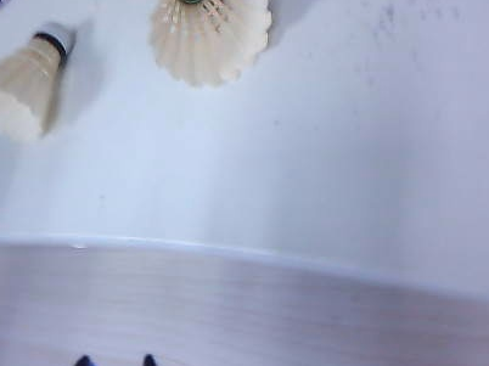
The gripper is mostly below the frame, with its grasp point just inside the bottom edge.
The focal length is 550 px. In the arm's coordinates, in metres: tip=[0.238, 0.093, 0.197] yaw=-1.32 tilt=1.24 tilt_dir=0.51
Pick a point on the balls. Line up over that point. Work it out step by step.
Balls: at (21, 84)
Where the gripper would land: below the picture
Error right in the picture: about -0.175 m
Error up in the picture: about 0.209 m
Picture right, in the arm's axes = (cos(yaw), sin(yaw)) = (cos(-1.32), sin(-1.32)) = (0.248, -0.969)
Picture up, in the arm's axes = (-sin(yaw), cos(yaw)) = (0.969, 0.248)
Move = error right * picture right + error up * picture up = -0.175 * (0.248, -0.969) + 0.209 * (0.969, 0.248) = (0.159, 0.221) m
Goal = tip + move = (0.238, 0.093) + (0.159, 0.221) = (0.397, 0.314) m
Length of the move = sqrt(0.159^2 + 0.221^2) = 0.272 m
Lined up to begin with (within 0.02 m)? 0.272 >= 0.02, so no
